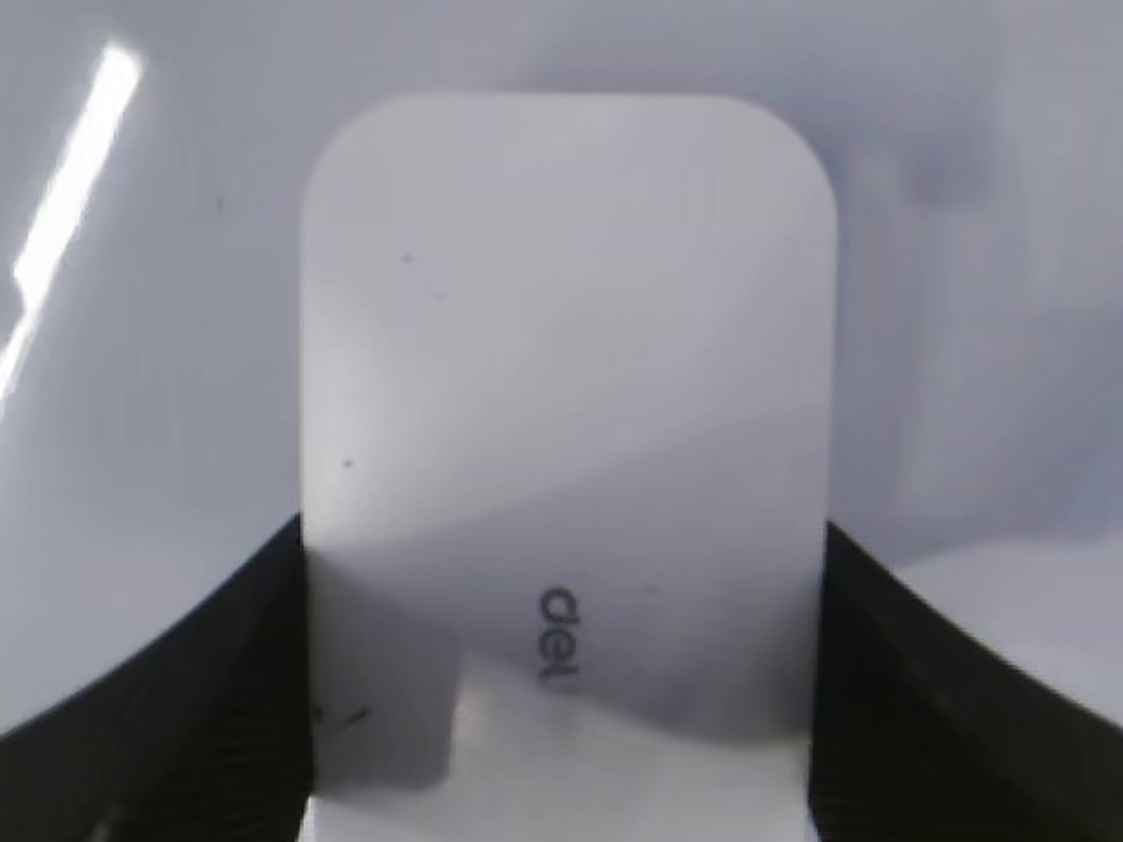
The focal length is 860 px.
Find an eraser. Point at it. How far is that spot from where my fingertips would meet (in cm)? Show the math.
Where the fingertips would meet: pixel (557, 569), depth ≈ 12.1 cm
Eraser: pixel (562, 314), depth ≈ 9.4 cm
Forward = object depth - fingertip depth = 9.4 - 12.1 = -2.7 cm
Right of the fingertips ≈ 0.1 cm
Down from the fingertips ≈ -3.4 cm
Straight-line distance = √(forward² + right² + down²) = √((-2.7)² + 0.1² + (-3.4)²) = 4.3 cm
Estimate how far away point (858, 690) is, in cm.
9.1
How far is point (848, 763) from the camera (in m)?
0.09
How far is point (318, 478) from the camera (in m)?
0.10
